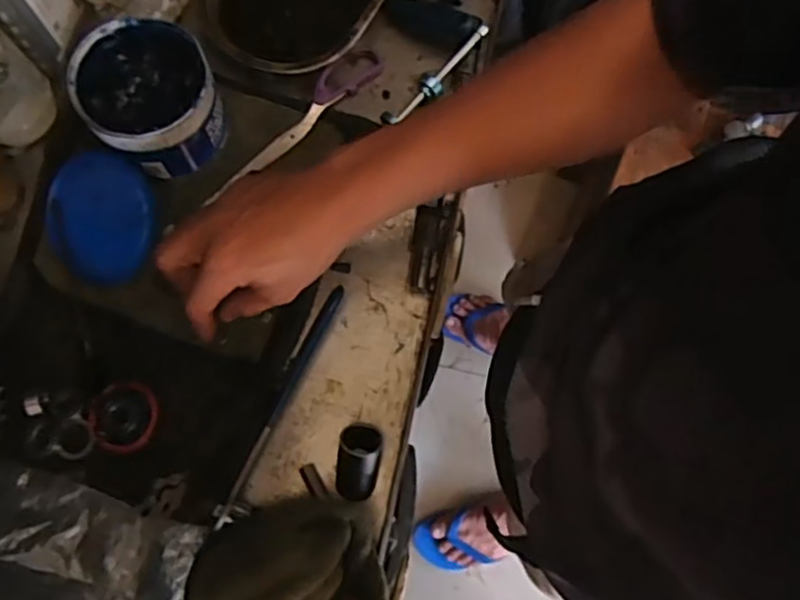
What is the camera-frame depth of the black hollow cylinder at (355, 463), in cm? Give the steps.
Opposite edges: (363, 423), (351, 502)
Real span across the view ≈ 5.8 cm
Apparent span = √((363 - 351)² + (502 - 423)²) = 80 px
Focal length ≈ 680 px
Distance from the camera = focal length · real span / apparent span = 680 · 5.8 / 80 = 49.3 cm
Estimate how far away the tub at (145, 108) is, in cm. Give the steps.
Opposite edges: (152, 19), (153, 176)
Real span across the view ≈ 12.4 cm
Apparent span = √((153 - 152)² + (176 - 19)²) = 157 px
Distance from the camera = focal length · real span / apparent span = 680 · 12.4 / 157 = 53.7 cm
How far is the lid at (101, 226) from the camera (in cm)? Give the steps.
Opposite edges: (101, 150), (101, 286)
Real span across the view ≈ 10.9 cm
Apparent span = 286 - 150 = 136 px
Distance from the camera = focal length · real span / apparent span = 680 · 10.9 / 136 = 54.5 cm
